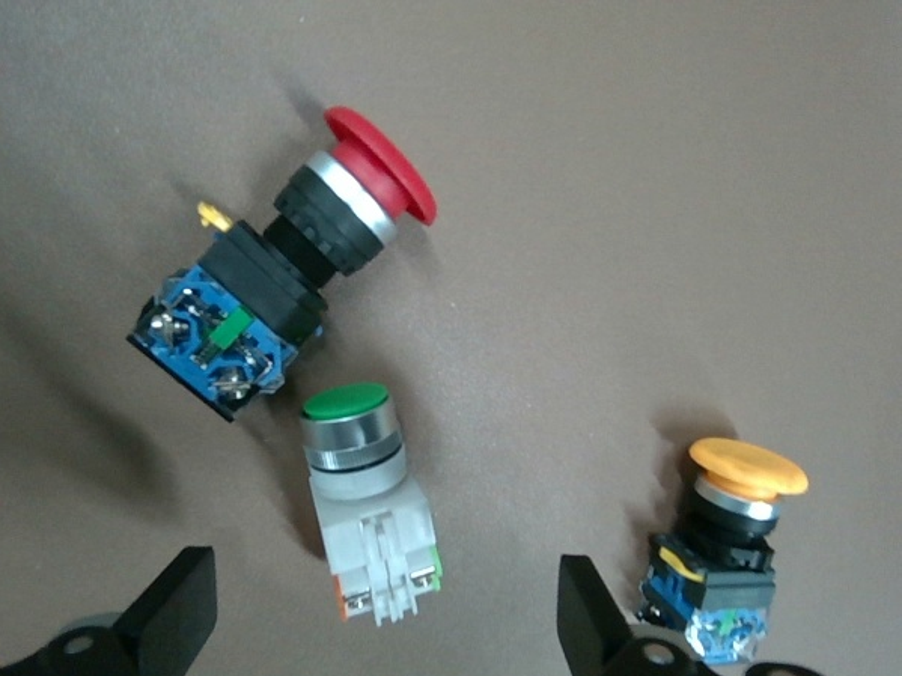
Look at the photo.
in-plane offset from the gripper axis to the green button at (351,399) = 0.9 centimeters left / 5.5 centimeters up
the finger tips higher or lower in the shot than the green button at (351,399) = lower
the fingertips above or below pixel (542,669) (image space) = above
